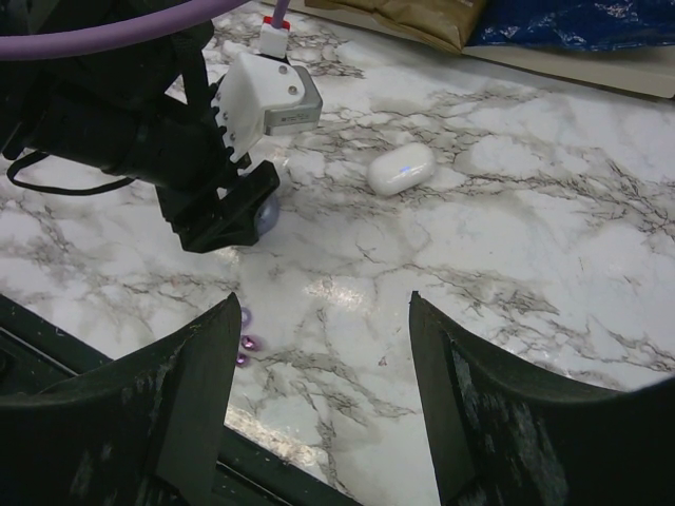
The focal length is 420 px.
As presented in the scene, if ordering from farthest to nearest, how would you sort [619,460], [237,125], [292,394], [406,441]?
[292,394] > [406,441] > [237,125] > [619,460]

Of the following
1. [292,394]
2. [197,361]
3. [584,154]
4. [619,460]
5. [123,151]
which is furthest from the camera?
[584,154]

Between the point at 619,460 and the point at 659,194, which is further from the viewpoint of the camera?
the point at 659,194

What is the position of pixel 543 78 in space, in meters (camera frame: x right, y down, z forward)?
(0.207, -0.180, 0.417)

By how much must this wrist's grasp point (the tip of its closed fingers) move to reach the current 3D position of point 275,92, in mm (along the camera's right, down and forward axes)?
(-35, -122, 111)

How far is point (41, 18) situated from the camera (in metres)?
0.18

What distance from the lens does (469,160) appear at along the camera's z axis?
40.2 centimetres

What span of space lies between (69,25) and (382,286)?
28.4cm

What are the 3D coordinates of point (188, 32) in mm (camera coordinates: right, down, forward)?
(-75, -110, 203)

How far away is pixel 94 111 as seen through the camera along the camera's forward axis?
228 millimetres

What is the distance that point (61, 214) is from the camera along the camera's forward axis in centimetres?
46.0

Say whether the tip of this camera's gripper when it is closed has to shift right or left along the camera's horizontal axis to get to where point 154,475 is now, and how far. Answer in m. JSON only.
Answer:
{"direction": "left", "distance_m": 0.031}

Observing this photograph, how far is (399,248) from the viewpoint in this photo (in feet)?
1.27

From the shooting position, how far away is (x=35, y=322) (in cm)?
42.5

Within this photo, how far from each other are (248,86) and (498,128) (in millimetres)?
261

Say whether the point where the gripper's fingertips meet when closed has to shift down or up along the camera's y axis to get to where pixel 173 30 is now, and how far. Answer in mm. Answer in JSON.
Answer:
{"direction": "up", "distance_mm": 119}

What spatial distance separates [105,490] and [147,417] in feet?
0.04

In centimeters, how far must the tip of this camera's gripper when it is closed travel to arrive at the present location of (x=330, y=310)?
23.2

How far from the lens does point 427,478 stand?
325mm

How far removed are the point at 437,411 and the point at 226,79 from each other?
0.837ft

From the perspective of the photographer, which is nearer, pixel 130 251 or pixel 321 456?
pixel 321 456

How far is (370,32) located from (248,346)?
36.9cm

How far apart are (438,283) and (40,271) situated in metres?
0.42

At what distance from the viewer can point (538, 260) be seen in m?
0.36

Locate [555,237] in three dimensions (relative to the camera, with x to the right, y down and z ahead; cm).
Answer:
(19.2, -1.6, 36.7)

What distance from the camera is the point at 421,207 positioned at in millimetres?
396

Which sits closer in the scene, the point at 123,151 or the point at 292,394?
the point at 123,151
